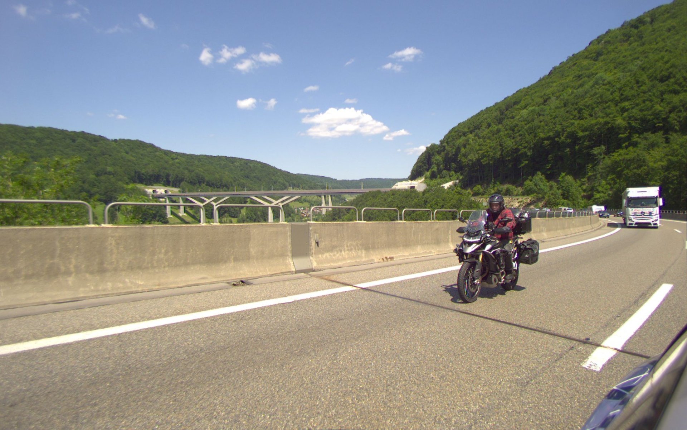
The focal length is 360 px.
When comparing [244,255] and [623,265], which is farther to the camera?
[623,265]

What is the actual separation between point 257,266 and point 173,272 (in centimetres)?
174

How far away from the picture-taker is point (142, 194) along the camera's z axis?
77.2 feet

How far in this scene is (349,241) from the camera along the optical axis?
32.2 ft

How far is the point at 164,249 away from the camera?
6.76 metres

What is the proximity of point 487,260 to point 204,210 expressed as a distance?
5.56 meters

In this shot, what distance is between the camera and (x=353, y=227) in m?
9.91

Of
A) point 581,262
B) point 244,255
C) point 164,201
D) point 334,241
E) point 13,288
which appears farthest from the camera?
point 581,262

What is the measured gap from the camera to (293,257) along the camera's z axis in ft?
28.1

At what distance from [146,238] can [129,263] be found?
0.49 metres

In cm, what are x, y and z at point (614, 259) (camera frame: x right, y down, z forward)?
(863, 146, 1112)

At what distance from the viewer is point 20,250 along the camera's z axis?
17.9 ft

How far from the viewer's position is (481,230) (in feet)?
19.7

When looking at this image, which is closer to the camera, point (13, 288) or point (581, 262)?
point (13, 288)

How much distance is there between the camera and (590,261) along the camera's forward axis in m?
10.6

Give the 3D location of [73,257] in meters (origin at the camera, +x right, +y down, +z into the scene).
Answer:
(-4.38, 0.74, 5.85)

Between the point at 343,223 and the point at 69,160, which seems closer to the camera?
the point at 343,223

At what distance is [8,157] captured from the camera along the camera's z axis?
16508 millimetres

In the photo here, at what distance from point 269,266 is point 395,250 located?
4.41m

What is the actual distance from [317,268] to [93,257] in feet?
15.2

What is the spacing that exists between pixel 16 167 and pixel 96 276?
12.8 metres

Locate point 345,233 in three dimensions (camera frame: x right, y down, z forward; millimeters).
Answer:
(177, 587, 9736)

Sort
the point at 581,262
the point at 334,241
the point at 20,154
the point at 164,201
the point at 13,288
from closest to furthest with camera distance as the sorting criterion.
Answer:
the point at 13,288
the point at 164,201
the point at 334,241
the point at 581,262
the point at 20,154
